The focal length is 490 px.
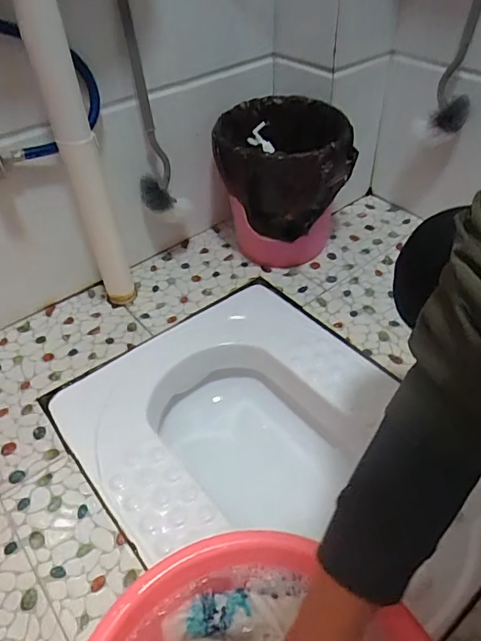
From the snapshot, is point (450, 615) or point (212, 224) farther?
point (212, 224)

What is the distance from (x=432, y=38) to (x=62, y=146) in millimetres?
676

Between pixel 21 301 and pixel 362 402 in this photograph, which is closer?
pixel 362 402

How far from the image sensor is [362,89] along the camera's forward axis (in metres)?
0.92

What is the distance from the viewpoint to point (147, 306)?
0.88 metres

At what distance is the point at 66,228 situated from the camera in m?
0.83

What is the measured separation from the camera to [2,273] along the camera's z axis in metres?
0.80

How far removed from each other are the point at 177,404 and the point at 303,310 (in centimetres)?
27.2

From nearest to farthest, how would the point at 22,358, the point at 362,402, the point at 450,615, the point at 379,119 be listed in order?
the point at 450,615 < the point at 362,402 < the point at 22,358 < the point at 379,119

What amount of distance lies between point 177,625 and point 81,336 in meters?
0.50

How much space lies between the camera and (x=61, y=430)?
2.268ft

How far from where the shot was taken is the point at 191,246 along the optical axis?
102.5 cm

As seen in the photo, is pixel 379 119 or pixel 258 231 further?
pixel 379 119

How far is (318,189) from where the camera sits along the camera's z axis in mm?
810

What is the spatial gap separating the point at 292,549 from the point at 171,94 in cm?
74.8

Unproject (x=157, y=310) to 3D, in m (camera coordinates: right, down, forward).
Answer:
(-0.149, -0.017, 0.874)

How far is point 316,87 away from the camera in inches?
42.90

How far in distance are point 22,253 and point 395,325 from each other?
2.072ft

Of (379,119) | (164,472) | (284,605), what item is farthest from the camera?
(379,119)

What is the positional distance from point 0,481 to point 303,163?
629mm

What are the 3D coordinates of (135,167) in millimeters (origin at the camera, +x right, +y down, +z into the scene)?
(-187, -272, 869)

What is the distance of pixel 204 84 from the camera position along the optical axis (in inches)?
35.45

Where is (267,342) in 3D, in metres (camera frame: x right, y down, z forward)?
(0.046, 0.037, 0.821)
